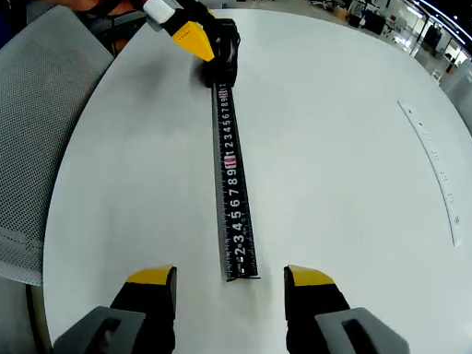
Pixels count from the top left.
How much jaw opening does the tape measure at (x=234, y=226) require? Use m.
roughly 0.026 m

